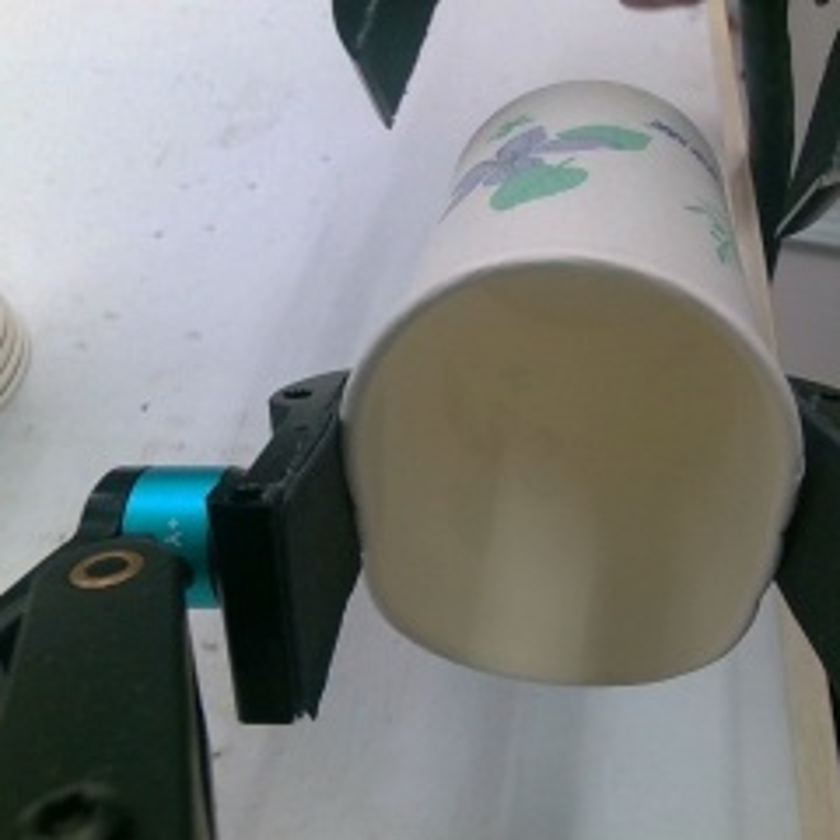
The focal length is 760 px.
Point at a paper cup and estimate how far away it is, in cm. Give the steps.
Pixel: (575, 463)
Opposite edges: (348, 424), (773, 355)
Size in the image = √((773 − 348)² + (424 − 355)²) = 431 px
Actual size ≈ 4.6 cm
Depth = focal length × actual size ÷ size in the image = 760 × 4.6 ÷ 431 = 8.1 cm
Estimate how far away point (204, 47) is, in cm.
36.7
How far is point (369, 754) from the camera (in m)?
0.19
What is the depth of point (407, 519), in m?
0.09
